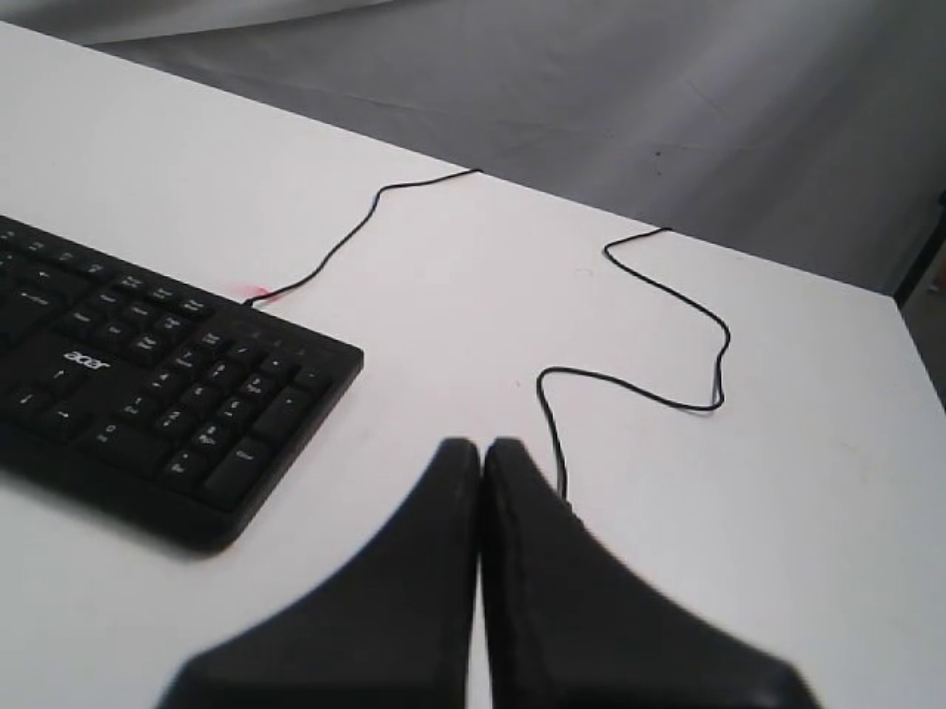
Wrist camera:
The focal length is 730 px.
the keyboard seen at <163, 402> along-axis offset from the gripper tips: 0.208 m
the keyboard seen at <163, 402> horizontal offset from tool tip: Left by 0.143 m
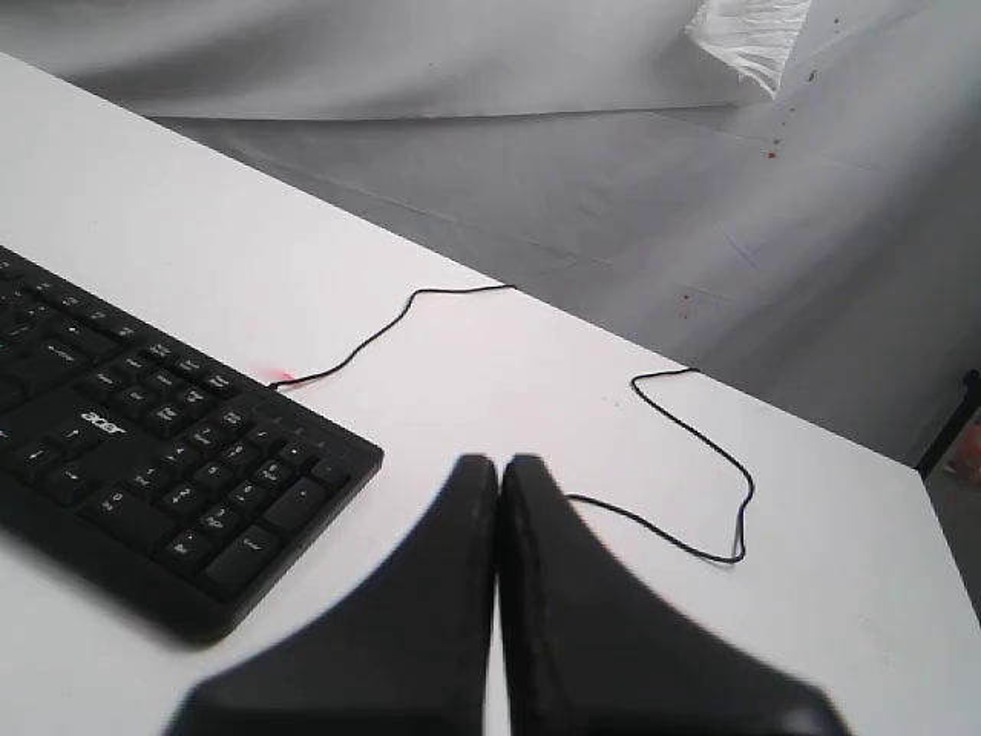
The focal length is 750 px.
the keyboard seen at <158, 471> along-axis offset from the gripper tips: 0.198 m
the keyboard seen at <158, 471> horizontal offset from tool tip: Left by 0.147 m
